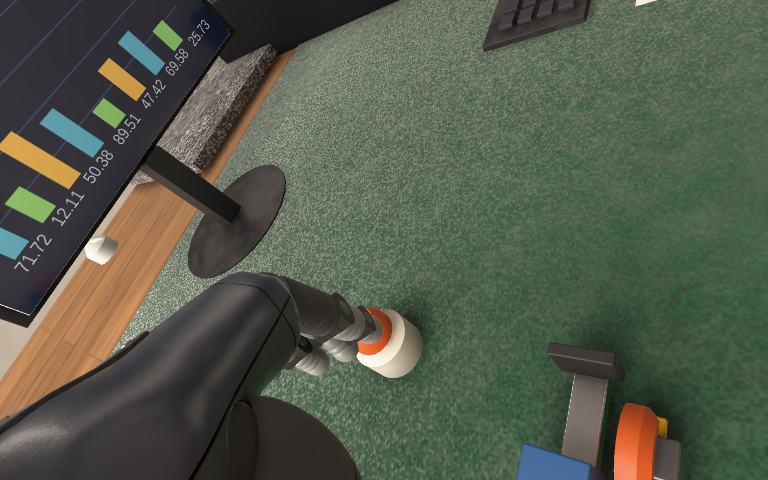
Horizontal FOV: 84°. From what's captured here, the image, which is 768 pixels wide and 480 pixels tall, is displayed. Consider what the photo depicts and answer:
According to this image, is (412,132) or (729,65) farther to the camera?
(412,132)

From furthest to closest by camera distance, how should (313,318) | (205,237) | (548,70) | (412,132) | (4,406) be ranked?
(4,406) > (205,237) > (412,132) > (548,70) > (313,318)

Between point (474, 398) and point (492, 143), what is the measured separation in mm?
385

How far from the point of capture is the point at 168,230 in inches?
48.57

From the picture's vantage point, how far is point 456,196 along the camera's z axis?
649 mm

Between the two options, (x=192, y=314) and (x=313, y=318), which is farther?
(x=313, y=318)

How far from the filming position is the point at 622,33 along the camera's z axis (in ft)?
2.08

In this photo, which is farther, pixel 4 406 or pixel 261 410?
pixel 4 406

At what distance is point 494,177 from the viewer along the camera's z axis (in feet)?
2.05

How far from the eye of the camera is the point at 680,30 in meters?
0.58

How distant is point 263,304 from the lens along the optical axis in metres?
0.12

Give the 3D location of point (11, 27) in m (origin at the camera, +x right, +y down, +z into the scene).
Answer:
(-0.597, -0.341, 0.685)

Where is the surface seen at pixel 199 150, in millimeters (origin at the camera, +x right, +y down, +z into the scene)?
(-559, -271, 1295)

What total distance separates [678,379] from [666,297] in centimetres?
7.9

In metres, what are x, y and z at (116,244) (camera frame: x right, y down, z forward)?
(-0.594, 0.010, 0.949)

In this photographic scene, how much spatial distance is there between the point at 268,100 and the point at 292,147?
35.8 centimetres

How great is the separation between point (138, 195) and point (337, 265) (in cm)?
120.3

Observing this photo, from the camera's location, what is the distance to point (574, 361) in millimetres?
375

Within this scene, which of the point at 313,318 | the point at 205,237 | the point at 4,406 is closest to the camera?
the point at 313,318

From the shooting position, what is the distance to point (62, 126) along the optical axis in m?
0.74

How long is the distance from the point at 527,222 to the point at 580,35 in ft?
1.16

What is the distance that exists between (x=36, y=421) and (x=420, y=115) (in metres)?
0.80

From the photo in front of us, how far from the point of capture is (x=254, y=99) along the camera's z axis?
1412 millimetres
